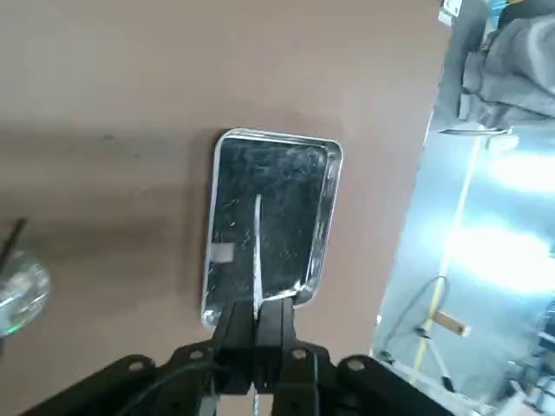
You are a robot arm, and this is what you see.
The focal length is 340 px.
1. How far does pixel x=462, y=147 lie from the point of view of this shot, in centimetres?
242.0
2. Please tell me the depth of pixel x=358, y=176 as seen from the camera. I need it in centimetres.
56.0
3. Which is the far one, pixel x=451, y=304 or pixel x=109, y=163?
pixel x=451, y=304
